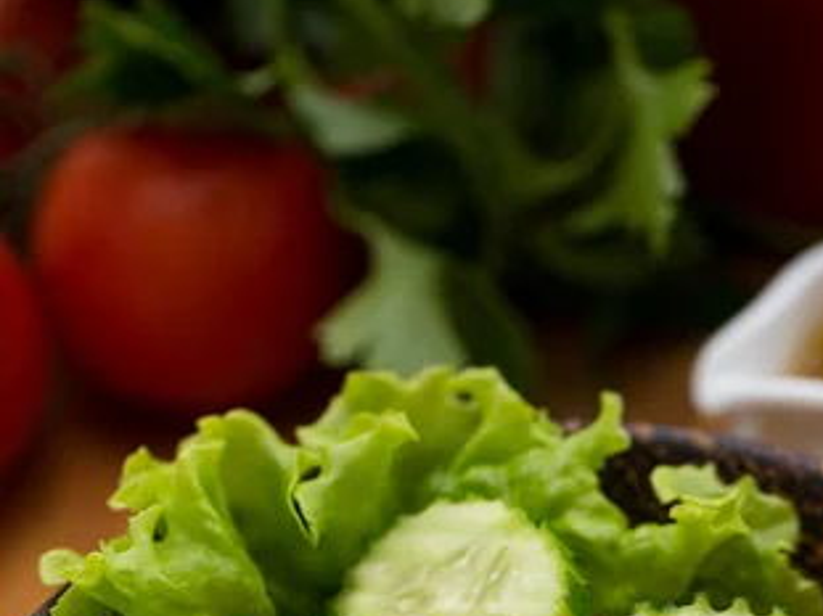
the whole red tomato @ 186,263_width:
6.7 centimeters.
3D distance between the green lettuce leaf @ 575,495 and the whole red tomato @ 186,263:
17.6 centimeters.
